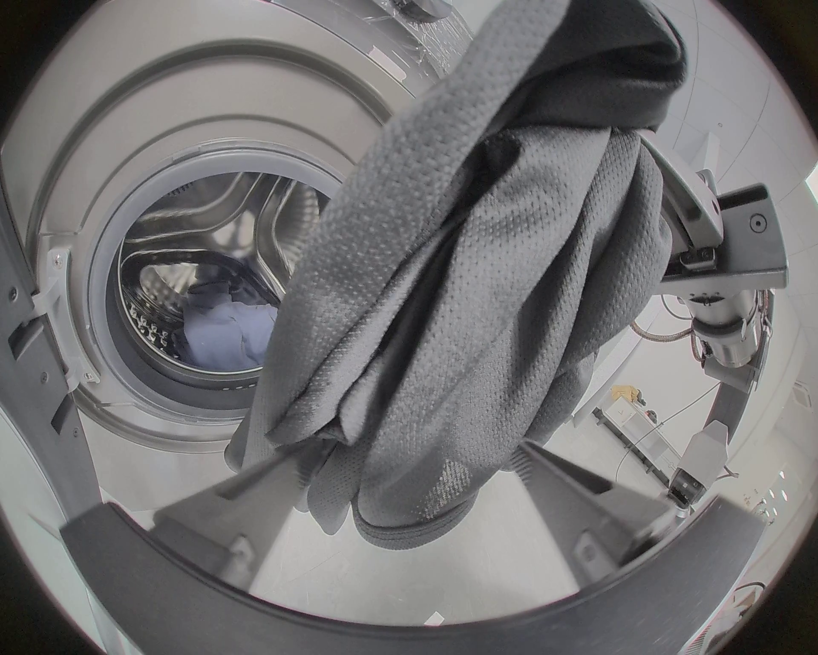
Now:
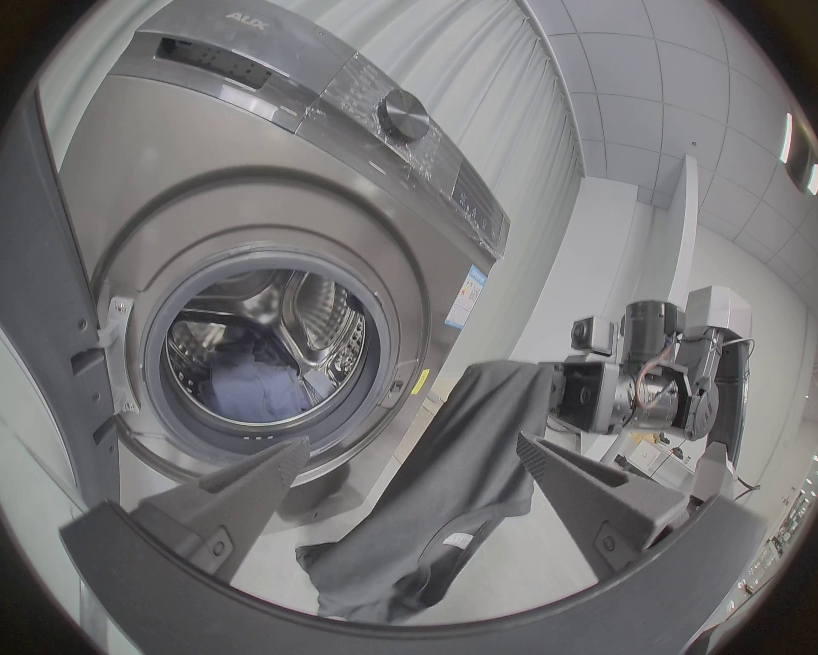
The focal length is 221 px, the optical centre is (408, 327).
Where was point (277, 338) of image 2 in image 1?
[255, 274]
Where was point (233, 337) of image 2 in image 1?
[207, 277]
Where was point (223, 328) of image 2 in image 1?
[195, 267]
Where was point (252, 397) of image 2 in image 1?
[229, 341]
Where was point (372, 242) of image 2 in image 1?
[367, 139]
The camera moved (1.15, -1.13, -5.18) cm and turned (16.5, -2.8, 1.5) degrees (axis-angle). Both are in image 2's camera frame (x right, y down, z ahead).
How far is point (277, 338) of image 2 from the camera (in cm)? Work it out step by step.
Match in image 1: (255, 274)
Lens distortion: too large to triangulate
Depth by eye ≈ 50.6 cm
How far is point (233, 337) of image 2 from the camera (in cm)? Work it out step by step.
Match in image 1: (207, 277)
Lens distortion: too large to triangulate
Depth by eye ≈ 45.8 cm
